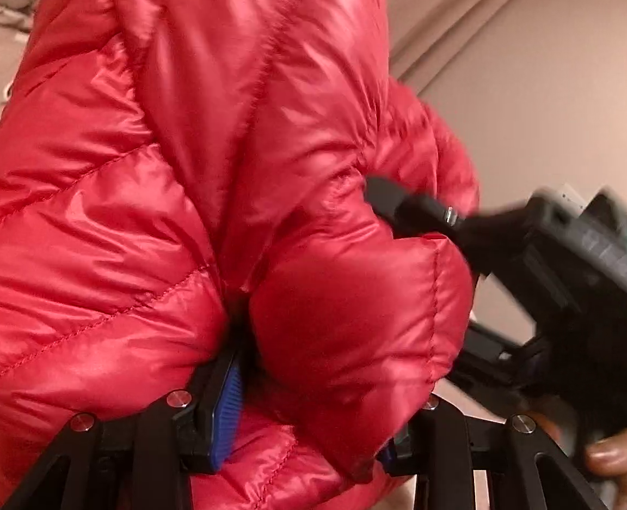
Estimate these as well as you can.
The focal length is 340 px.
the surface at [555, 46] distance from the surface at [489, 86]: 38.6 cm.
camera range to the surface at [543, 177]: 92.8 cm.
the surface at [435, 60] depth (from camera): 130.6 cm.
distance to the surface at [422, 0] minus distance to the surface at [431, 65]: -24.1 cm.
